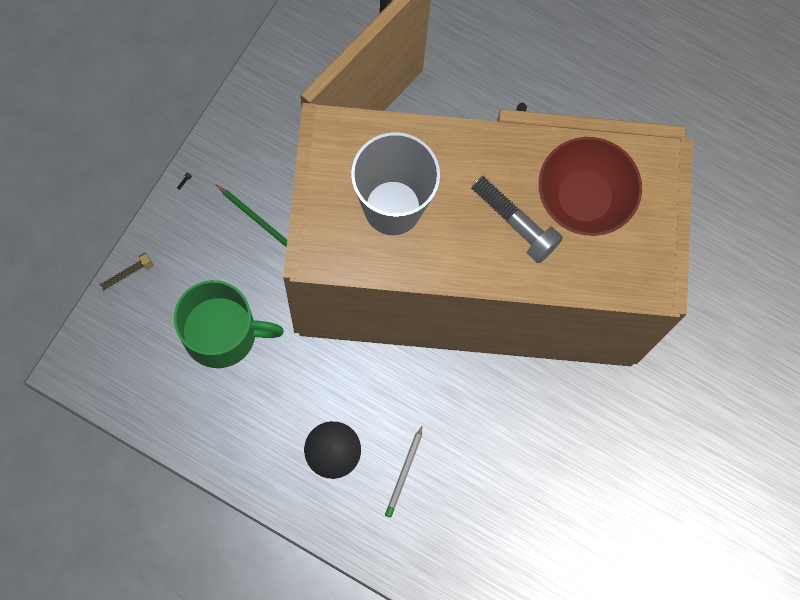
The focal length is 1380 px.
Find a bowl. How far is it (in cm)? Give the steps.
Position in the image: (590, 186)
Endpoints: (538, 186), (641, 186)
Apparent size = 641 - 538 = 103 px
Physical size ≈ 10.6 cm
Distance = focal length × physical size / apparent size = 1380 × 10.6 / 103 = 142.0 cm
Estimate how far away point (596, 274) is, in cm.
142.9
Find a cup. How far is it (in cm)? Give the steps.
Position in the image: (395, 181)
Endpoints: (379, 135), (415, 224)
Apparent size = √((415 - 379)² + (224 - 135)²) = 96 px
Physical size ≈ 9.5 cm
Distance = focal length × physical size / apparent size = 1380 × 9.5 / 96 = 136.6 cm
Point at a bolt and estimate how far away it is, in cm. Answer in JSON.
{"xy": [128, 271], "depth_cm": 166.8}
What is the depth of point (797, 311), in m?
1.696
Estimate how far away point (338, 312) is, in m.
1.532
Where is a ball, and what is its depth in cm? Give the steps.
Position in the image: (332, 450)
Endpoints: (332, 421), (332, 478)
Apparent size = 478 - 421 = 57 px
Physical size ≈ 6.5 cm
Distance = focal length × physical size / apparent size = 1380 × 6.5 / 57 = 157.4 cm
